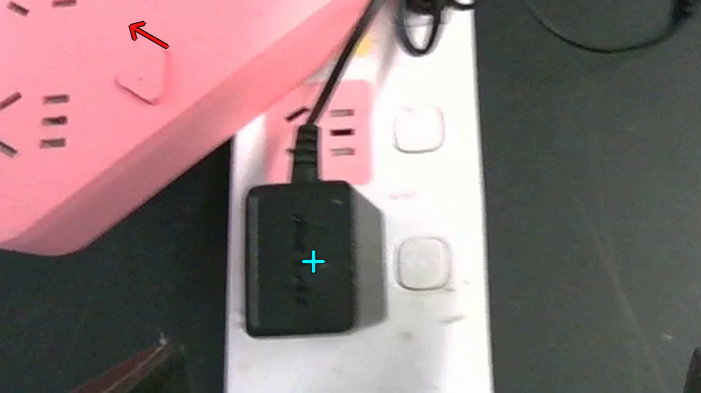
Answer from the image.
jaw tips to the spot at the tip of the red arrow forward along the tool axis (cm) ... 10.0
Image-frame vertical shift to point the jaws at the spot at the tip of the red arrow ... up
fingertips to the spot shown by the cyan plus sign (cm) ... 5.1
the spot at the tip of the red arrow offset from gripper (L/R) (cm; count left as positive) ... 8.6
